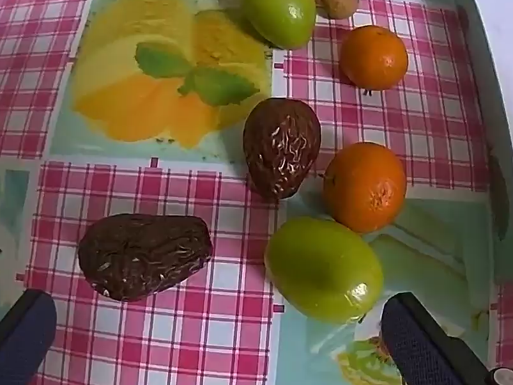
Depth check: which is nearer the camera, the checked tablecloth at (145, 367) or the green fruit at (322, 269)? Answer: The green fruit is closer.
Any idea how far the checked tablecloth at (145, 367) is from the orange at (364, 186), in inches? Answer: I'd say 4.8 inches.
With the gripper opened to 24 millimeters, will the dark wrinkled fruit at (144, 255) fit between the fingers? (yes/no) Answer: no
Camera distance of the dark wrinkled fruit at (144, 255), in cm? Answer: About 15.0 centimeters.
